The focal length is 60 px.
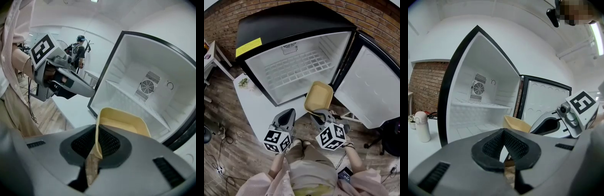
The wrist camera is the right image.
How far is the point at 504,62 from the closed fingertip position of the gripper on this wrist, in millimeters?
286

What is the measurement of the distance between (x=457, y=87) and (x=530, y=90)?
459 millimetres

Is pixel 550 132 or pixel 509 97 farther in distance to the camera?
pixel 509 97

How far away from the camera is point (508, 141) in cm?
8.6

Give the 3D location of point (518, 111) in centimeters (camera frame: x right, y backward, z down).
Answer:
(8.6, -38.7, 9.1)

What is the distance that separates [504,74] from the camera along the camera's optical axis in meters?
0.400

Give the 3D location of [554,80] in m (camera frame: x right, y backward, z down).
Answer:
(1.003, -0.972, -0.363)

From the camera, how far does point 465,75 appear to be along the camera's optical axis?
285 millimetres

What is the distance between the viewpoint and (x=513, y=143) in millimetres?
74

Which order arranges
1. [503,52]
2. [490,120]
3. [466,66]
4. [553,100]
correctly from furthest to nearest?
[490,120] > [553,100] > [466,66] > [503,52]

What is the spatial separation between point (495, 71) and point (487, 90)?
15.4cm

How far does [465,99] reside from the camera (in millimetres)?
310

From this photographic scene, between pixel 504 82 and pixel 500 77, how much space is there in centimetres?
5.8

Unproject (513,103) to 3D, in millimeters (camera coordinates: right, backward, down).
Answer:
(54, -414, 40)

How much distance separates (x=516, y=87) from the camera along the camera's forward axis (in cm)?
42.2

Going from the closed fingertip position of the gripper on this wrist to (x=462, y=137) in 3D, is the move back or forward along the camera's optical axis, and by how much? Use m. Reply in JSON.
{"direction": "forward", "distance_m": 0.083}

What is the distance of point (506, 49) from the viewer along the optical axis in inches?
30.69

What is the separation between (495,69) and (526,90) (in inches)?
9.83

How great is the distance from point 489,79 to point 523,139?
0.455 metres

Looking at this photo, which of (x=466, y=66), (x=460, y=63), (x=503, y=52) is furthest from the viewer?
(x=466, y=66)

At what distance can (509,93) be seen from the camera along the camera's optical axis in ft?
1.453

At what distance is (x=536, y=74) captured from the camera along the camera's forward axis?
902 millimetres

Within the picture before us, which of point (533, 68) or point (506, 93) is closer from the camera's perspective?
point (506, 93)

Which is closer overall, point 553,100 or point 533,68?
point 553,100

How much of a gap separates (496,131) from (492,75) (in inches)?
16.82

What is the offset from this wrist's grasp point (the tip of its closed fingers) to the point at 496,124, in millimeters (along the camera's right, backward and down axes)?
(-81, -346, 172)

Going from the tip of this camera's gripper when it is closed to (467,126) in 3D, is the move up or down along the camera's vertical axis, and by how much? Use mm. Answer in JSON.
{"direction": "down", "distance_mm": 131}
